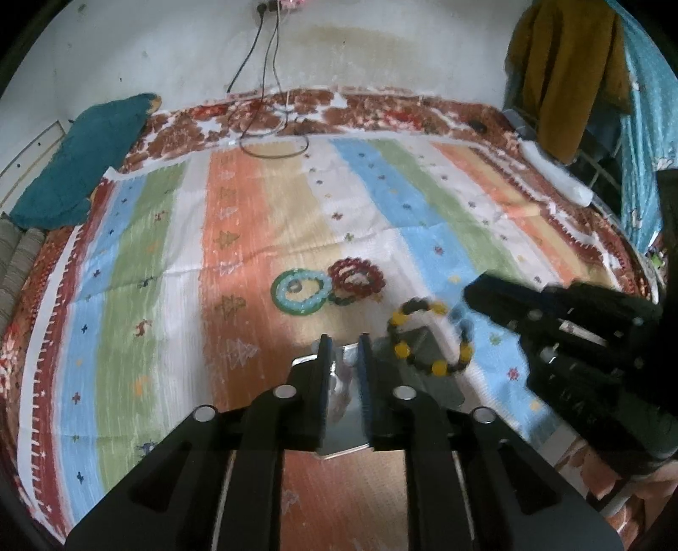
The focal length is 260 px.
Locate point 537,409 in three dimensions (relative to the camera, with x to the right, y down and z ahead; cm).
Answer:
(26.2, 17.5, 24.6)

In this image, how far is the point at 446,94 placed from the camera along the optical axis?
3.036ft

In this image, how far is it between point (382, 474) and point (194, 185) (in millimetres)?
589

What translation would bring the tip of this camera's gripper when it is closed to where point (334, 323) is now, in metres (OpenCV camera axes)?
(-0.011, 0.019, 0.186)

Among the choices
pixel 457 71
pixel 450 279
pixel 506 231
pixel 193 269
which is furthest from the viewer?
pixel 457 71

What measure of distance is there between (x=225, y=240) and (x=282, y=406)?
36.3 cm

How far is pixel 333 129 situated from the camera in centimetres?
69.1

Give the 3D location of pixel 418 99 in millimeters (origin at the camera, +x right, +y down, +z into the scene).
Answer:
(319, -770, 886)

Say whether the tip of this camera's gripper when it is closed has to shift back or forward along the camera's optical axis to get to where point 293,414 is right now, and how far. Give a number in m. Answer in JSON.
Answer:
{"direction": "back", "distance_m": 0.058}

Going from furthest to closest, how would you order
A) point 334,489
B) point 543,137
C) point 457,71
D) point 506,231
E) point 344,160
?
point 457,71, point 543,137, point 344,160, point 506,231, point 334,489

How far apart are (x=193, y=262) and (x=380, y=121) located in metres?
0.760

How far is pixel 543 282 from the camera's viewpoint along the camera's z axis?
0.399 m

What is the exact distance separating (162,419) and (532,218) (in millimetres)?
837

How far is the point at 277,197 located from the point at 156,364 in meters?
0.350

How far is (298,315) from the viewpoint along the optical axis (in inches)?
12.40

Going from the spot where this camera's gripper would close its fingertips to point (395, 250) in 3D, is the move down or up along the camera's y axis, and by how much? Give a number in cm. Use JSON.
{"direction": "up", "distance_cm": 8.1}

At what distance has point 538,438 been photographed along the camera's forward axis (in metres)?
0.217

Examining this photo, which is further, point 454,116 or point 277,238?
point 454,116

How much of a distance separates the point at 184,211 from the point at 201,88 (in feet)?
2.208

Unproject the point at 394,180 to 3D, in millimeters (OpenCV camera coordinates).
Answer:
(112, -219, 540)

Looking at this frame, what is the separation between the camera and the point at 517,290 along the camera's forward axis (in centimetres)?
11.8

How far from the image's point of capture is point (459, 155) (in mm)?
707

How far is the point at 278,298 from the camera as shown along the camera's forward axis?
327 mm

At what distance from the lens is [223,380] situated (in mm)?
244

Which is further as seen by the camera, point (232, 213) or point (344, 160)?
point (344, 160)

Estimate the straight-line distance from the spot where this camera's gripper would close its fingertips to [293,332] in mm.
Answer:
181

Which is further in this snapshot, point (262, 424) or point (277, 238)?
point (277, 238)
